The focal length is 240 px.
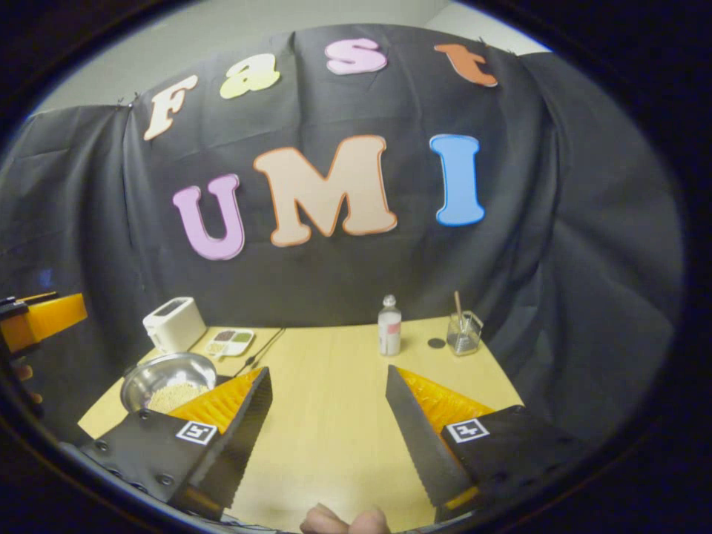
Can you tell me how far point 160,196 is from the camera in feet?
1.975

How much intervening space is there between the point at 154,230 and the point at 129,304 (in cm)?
36.1

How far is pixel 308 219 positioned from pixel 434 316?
1.836ft

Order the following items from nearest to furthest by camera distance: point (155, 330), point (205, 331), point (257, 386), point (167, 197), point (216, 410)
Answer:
point (216, 410), point (257, 386), point (155, 330), point (167, 197), point (205, 331)

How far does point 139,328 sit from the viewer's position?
0.629 m

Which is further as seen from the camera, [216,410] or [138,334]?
[138,334]

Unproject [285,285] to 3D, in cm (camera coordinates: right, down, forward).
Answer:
(-22.6, 7.0, 74.6)

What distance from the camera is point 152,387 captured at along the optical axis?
0.375m

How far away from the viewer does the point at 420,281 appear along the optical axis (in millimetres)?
742

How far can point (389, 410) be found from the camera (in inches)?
17.21

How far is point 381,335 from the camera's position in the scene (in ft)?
2.023

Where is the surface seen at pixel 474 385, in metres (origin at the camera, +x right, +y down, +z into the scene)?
(0.302, 0.324, 0.470)

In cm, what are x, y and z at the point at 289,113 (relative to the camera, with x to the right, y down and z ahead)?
(-18.3, -53.1, 55.8)

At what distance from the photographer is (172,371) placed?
0.439m

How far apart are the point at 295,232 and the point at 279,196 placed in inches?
5.13

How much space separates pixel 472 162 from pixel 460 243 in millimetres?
294

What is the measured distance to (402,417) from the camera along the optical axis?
105 mm

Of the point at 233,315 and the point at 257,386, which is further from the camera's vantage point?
the point at 233,315

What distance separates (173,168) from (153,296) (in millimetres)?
581

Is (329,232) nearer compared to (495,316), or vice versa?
(329,232)

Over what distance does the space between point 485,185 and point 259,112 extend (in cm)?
74.5

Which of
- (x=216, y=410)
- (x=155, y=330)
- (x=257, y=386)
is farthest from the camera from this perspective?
(x=155, y=330)

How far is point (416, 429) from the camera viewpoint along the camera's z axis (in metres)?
0.082
